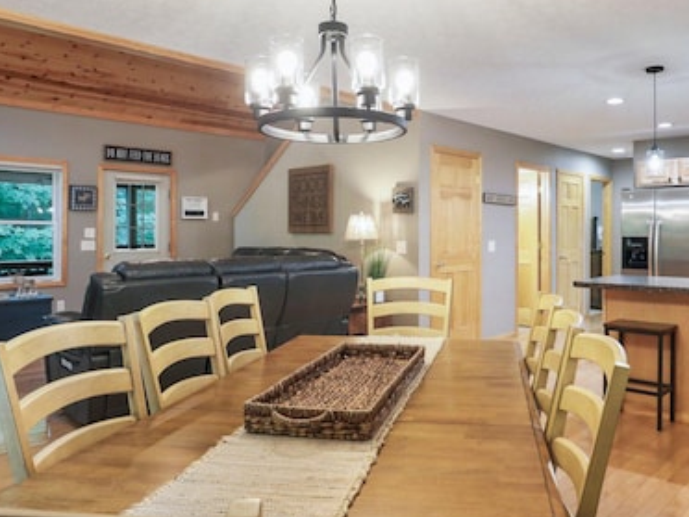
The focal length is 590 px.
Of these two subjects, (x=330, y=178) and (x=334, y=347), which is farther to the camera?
(x=330, y=178)

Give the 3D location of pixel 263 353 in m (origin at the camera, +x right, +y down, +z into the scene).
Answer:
(-0.33, 0.40, 2.58)

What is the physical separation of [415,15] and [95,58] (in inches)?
165

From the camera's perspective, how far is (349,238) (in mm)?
6010

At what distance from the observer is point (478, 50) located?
384 centimetres

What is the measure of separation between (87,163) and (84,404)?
457 centimetres

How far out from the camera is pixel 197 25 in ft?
11.8

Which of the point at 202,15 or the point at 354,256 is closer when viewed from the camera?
the point at 202,15

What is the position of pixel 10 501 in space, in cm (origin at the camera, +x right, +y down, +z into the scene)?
(-60, 44, 118)

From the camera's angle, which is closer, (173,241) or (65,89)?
(65,89)

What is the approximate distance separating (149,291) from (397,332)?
156cm

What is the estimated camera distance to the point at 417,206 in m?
5.73

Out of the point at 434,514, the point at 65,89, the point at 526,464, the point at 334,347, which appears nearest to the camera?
the point at 434,514

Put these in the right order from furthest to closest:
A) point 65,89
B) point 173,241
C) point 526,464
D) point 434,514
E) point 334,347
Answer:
point 173,241 → point 65,89 → point 334,347 → point 526,464 → point 434,514

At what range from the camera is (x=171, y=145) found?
27.1 feet

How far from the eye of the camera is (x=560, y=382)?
1591 mm

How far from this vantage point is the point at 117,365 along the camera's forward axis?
140 inches

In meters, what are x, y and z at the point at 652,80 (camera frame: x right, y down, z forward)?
(2.45, -1.41, 4.39)

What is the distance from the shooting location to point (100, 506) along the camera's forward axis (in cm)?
115

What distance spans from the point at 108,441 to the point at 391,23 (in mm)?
2767

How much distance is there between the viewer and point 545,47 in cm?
370

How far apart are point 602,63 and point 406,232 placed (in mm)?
2497

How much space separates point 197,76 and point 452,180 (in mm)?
3284
